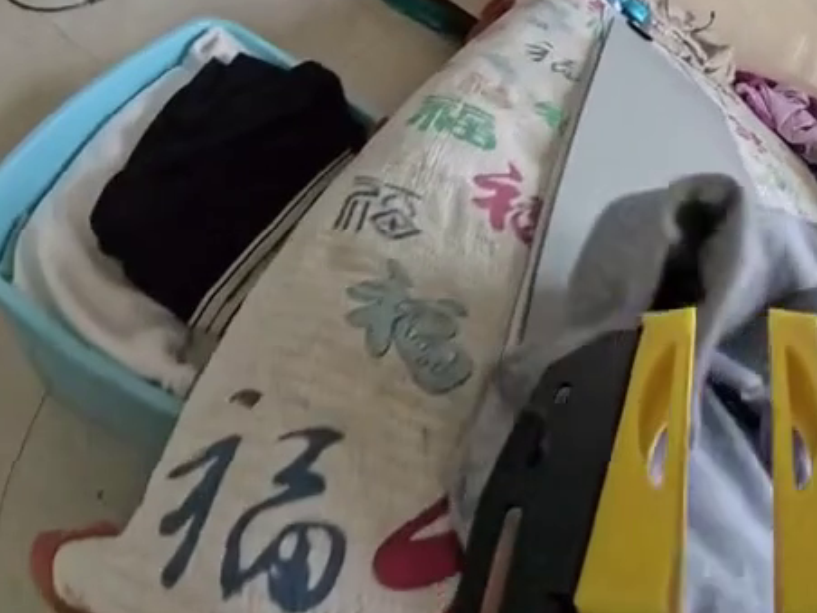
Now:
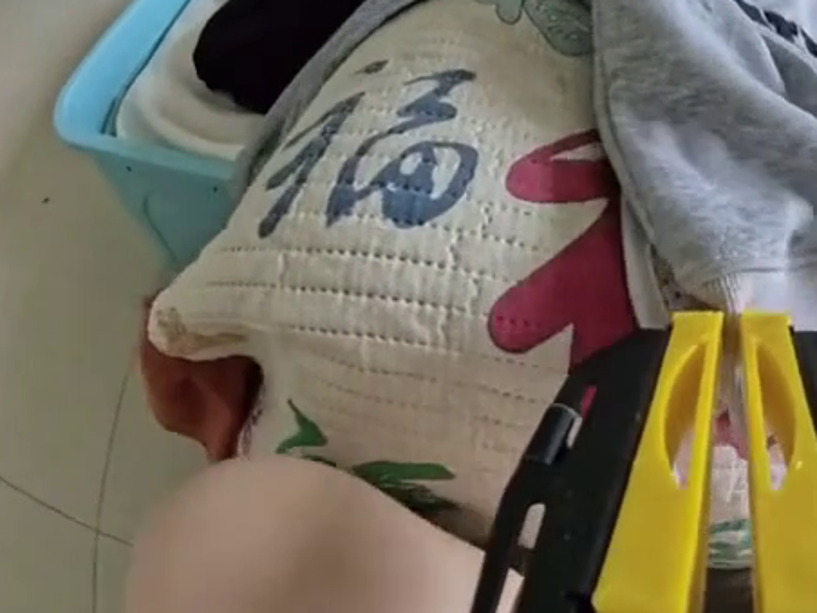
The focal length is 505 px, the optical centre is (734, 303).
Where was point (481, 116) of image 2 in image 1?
[350, 488]
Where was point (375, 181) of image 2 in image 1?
[259, 561]
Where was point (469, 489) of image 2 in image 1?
out of view
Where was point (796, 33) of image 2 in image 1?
hidden
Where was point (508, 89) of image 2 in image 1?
[375, 452]
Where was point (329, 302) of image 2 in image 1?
out of view
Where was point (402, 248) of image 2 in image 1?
out of view
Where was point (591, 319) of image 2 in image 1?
out of view
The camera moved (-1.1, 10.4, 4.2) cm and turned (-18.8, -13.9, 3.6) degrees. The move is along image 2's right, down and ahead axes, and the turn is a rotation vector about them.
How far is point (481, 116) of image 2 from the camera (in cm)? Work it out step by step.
Same point in image 1: (350, 488)
Lens distortion: too large to triangulate
Depth by eye ≈ 19.4 cm
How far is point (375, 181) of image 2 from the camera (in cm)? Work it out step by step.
Same point in image 1: (259, 561)
Lens distortion: too large to triangulate
Depth by eye ≈ 15.7 cm
